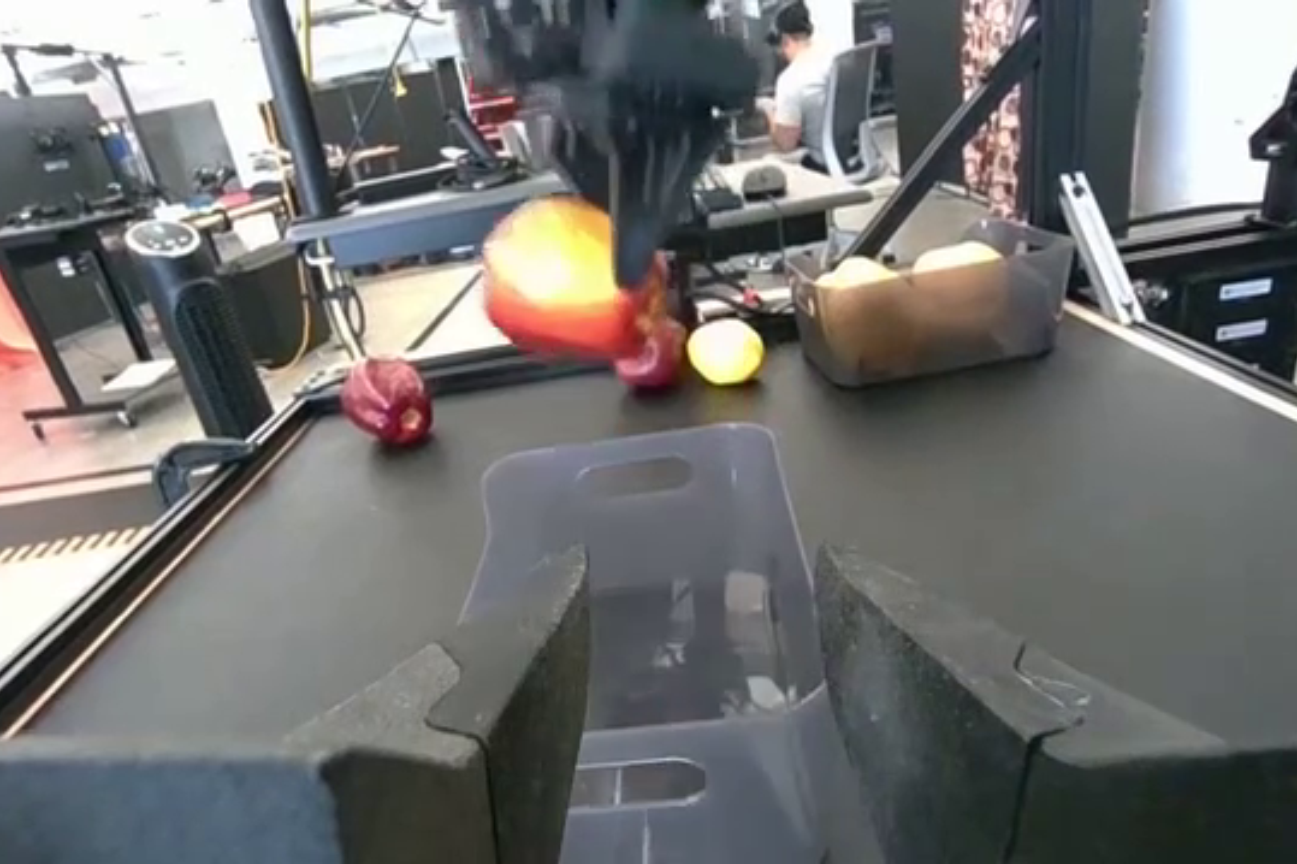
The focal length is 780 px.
Give me the direct distance from the lemon seen at column 727, row 350 to the dark-red fruit seen at column 383, row 398. Report lengths in centimetres.
Answer: around 29.2 centimeters
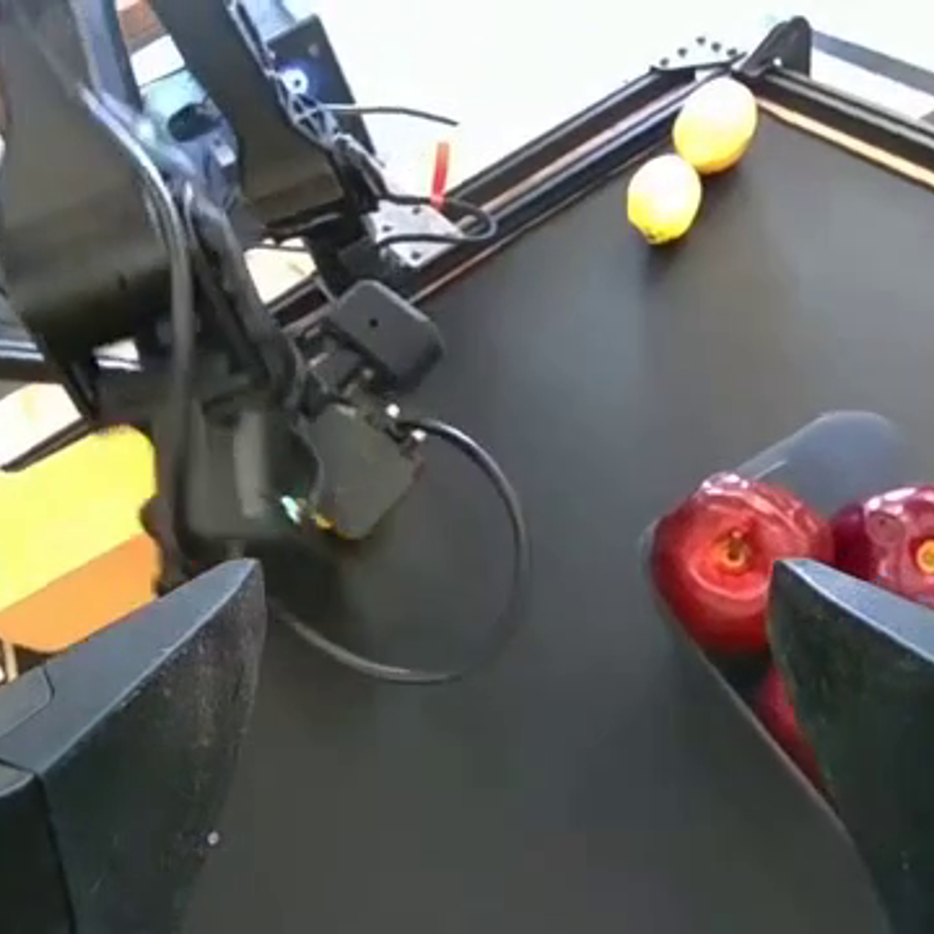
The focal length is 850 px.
Give me the direct distance from the dark-red apple seen at column 740, row 527 to the yellow lemon seen at column 665, row 190. Report lengths in centimetres.
Answer: around 35.0 centimeters
